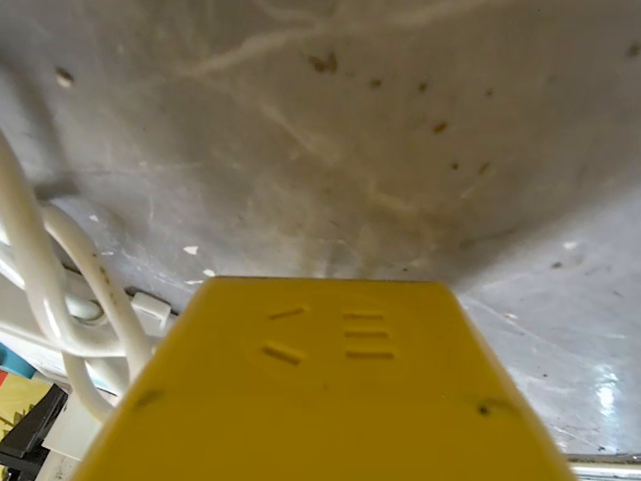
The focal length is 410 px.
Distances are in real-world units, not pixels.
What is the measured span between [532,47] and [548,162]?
0.02 metres

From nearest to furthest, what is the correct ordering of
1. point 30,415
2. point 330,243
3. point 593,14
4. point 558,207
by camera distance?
point 593,14 → point 558,207 → point 330,243 → point 30,415

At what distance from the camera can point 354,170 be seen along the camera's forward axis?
7.8 centimetres

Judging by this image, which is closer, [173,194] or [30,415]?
[173,194]

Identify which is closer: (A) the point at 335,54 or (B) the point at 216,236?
(A) the point at 335,54

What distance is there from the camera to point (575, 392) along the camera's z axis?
12.9 cm

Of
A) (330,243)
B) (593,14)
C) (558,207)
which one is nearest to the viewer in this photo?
(593,14)

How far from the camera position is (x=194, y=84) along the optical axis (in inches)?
2.82

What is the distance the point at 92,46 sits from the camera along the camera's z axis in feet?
0.23

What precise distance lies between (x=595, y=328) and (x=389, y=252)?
0.167ft

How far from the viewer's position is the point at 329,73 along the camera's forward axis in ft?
0.21

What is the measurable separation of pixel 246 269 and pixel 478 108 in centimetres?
8.2

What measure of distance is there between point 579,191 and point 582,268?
0.02 m

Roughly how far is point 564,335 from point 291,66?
0.09 metres

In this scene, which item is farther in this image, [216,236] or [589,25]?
[216,236]

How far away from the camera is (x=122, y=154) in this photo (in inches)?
3.69

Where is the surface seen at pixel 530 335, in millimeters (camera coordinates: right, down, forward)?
(55, 23, 108)

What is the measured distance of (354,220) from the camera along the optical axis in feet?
0.29

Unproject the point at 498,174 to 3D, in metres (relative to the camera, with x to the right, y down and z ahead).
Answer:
(0.029, -0.010, 0.069)

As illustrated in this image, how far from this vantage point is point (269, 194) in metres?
0.09

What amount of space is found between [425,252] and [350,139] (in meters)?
0.03

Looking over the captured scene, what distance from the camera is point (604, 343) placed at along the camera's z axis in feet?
0.33

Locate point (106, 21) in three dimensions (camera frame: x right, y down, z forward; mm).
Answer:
(-34, -32, 66)
